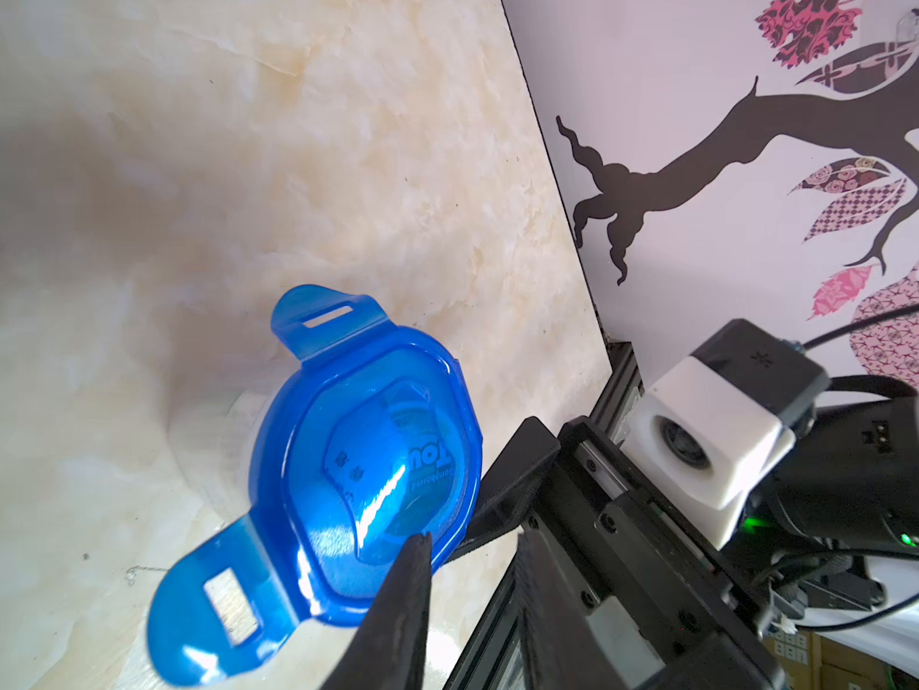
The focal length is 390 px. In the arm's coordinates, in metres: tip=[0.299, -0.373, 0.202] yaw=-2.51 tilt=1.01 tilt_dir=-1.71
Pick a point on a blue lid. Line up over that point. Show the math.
Blue lid: pixel (365, 472)
Where the gripper would land: (377, 527)
Offset right in the picture ≈ -0.005 m
Offset up in the picture ≈ 0.016 m
Picture right, in the arm's axes = (cos(yaw), sin(yaw)) = (cos(-2.51), sin(-2.51)) = (-0.807, -0.590)
Picture up, in the arm's axes = (-sin(yaw), cos(yaw)) = (0.590, -0.807)
Move = offset right * picture right + offset up * picture up = -0.005 * (-0.807, -0.590) + 0.016 * (0.590, -0.807) = (0.013, -0.010) m
New position = tip + move = (0.299, -0.373) + (0.013, -0.010) = (0.312, -0.383) m
Length of the move = sqrt(0.013^2 + (-0.010)^2) = 0.016 m
Lined up before the move (within 0.02 m)? 0.016 < 0.02, so yes
